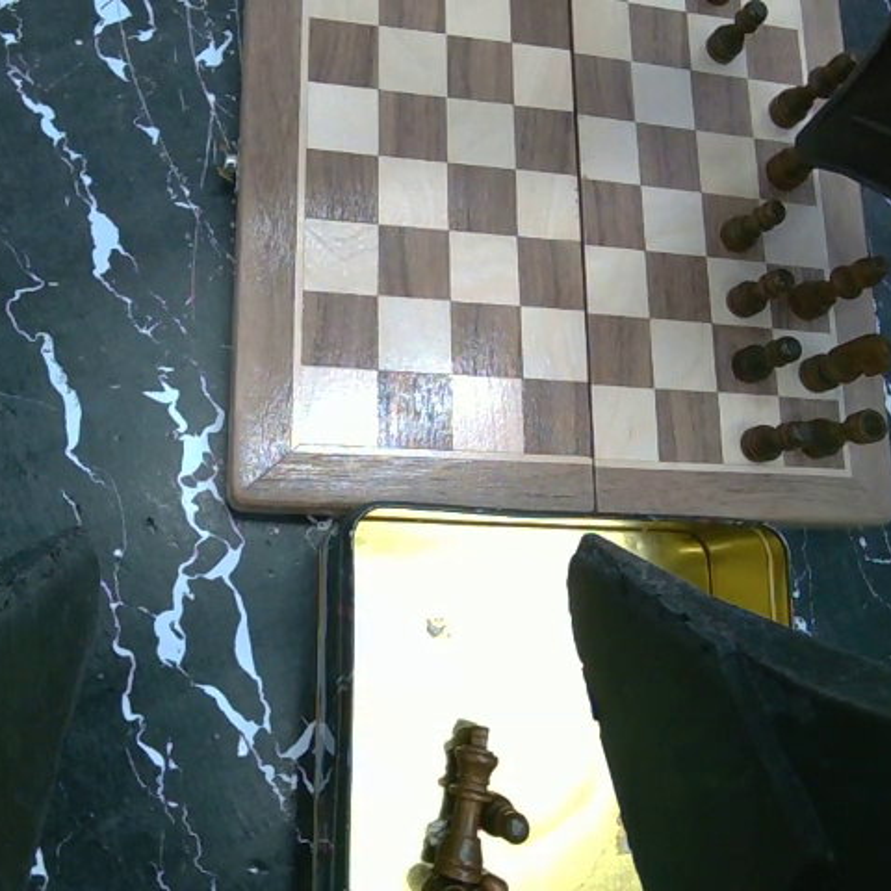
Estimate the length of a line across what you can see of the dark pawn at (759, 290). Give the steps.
True span ≈ 2.8 cm
Endpoints: (730, 310), (788, 271)
Span in pixels = sqrt((788 - 730)^2 + (310 - 271)^2) = 70 px
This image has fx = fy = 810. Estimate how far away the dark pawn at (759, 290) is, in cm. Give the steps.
Depth = focal length * true span / span in pixels = 810 * 2.8 / 70 = 32.4 cm
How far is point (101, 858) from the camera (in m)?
0.287
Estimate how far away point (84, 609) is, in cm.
14.1
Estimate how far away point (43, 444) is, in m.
0.309
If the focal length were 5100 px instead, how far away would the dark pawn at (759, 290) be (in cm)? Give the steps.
Depth = focal length * true span / span in pixels = 5100 * 2.8 / 70 = 204.0 cm
